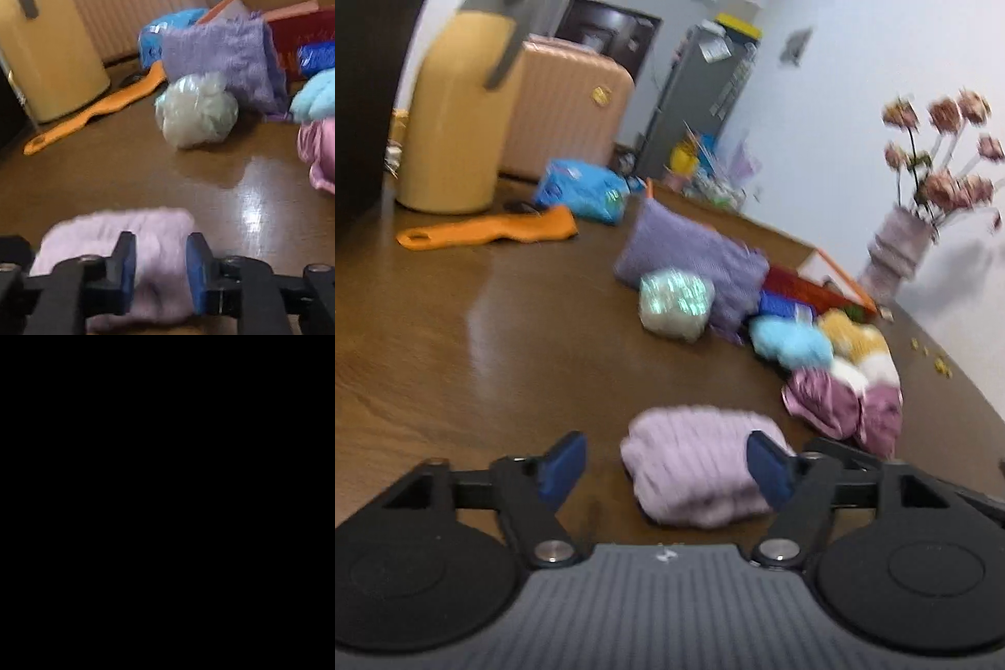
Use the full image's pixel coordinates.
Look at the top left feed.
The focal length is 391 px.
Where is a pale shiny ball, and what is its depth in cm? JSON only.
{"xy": [196, 109], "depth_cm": 31.3}
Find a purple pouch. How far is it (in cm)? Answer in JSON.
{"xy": [222, 57], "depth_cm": 33.0}
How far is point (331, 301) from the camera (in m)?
0.072
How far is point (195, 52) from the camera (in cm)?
35.3
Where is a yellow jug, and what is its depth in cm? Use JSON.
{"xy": [39, 34], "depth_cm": 52.7}
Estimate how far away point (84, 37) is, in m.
0.580
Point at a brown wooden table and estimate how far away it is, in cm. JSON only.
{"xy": [264, 222], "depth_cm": 22.5}
